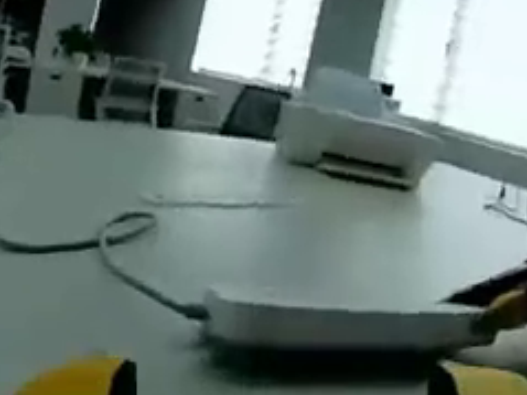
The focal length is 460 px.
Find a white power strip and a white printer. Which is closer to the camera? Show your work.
White power strip: at (254, 318), depth ≈ 28.3 cm
White printer: at (334, 129), depth ≈ 115.6 cm
Comparison: 28.3 < 115.6
Closer: white power strip
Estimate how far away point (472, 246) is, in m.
0.72
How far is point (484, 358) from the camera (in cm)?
34.5
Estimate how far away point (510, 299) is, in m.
0.32
